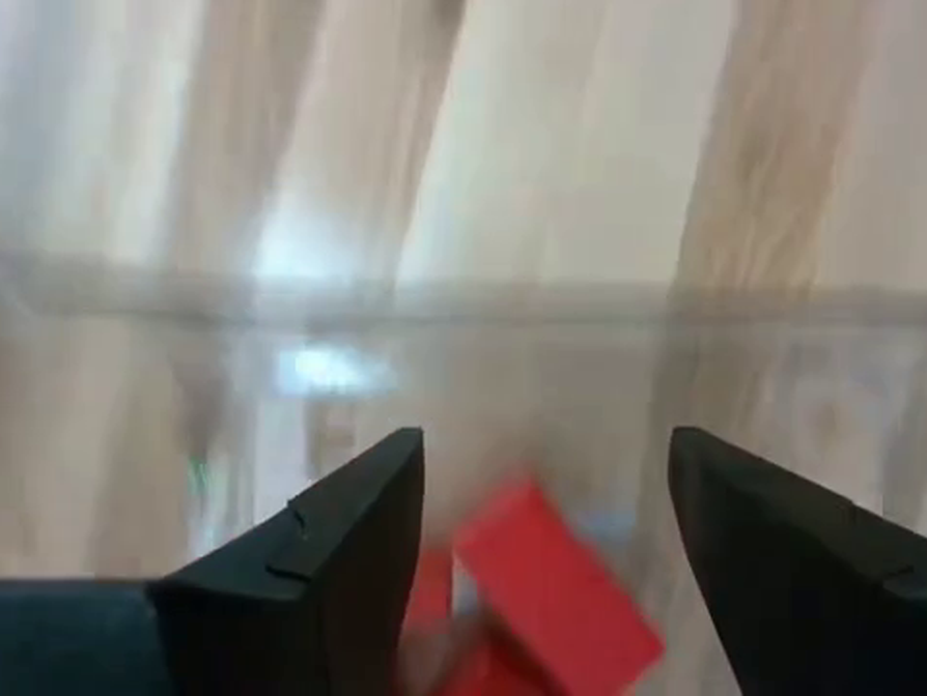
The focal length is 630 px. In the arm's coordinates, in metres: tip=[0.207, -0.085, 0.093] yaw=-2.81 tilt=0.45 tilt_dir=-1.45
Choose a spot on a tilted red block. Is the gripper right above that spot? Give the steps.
Tilted red block: at (553, 588)
Where the gripper would land: (489, 438)
Error right in the image ≈ 0.015 m
Error up in the image ≈ -0.040 m
Image right, in the arm's axes = (cos(yaw), sin(yaw)) = (cos(-2.81), sin(-2.81)) = (-0.946, -0.326)
Image up, in the arm's axes = (-sin(yaw), cos(yaw)) = (0.326, -0.946)
Move = error right × image right + error up × image up = 0.015 × (-0.946, -0.326) + (-0.040) × (0.326, -0.946) = (-0.027, 0.033) m
New position = tip + move = (0.207, -0.085) + (-0.027, 0.033) = (0.180, -0.052) m
Distance to move = √((-0.027)² + 0.033²) = 0.043 m
Lined up (within 0.02 m)? 0.043 ≥ 0.02, so no
